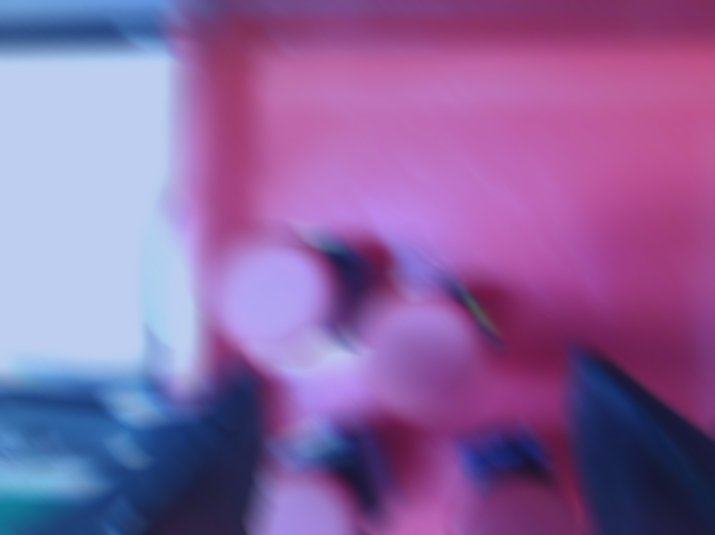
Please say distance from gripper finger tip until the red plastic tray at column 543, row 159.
16.0 cm.
